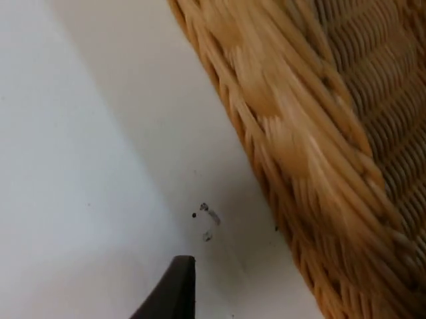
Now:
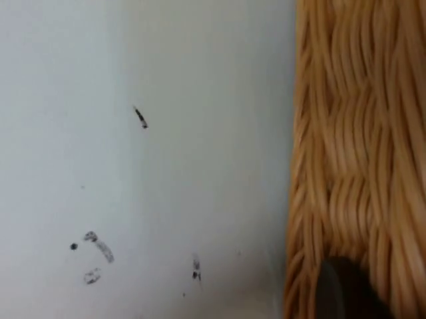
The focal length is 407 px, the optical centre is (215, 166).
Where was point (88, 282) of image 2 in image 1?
[206, 240]
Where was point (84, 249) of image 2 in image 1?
[200, 216]
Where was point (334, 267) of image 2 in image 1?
on the gripper
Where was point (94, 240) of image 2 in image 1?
[205, 209]
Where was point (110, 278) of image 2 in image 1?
[220, 235]
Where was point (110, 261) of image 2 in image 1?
[218, 223]
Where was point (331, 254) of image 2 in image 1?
moved
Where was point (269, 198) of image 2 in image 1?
hidden
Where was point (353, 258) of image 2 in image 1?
moved
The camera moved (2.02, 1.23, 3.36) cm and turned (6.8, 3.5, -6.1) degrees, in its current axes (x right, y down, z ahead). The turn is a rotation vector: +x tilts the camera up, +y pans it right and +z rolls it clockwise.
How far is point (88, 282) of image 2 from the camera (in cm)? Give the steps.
Match in image 1: (206, 240)
Lens distortion: small
With the camera's turn undone = (206, 240) rotated by (-6.8, -3.5, 6.1) degrees = (170, 289)
Disparity in x = 170 − 88 = 82 px
Pixels from centre = 170 − 215 = -45 px
Depth = (focal length × move right − pixels from centre × move ahead) ÷ disparity = (407 × 2.02 − (-45) × 3.36) ÷ 82 = (822.14 − (-151.2)) ÷ 82 = 973.34 ÷ 82 = 11.9 cm
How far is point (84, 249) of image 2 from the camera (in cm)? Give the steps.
Match in image 1: (200, 216)
Lens distortion: small
With the camera's turn undone = (200, 216) rotated by (-6.8, -3.5, 6.1) degrees = (166, 263)
Disparity in x = 166 − 84 = 82 px
Pixels from centre = 166 − 215 = -49 px
Depth = (focal length × move right − pixels from centre × move ahead) ÷ disparity = (407 × 2.02 − (-49) × 3.36) ÷ 82 = (822.14 − (-164.64)) ÷ 82 = 986.78 ÷ 82 = 12.0 cm
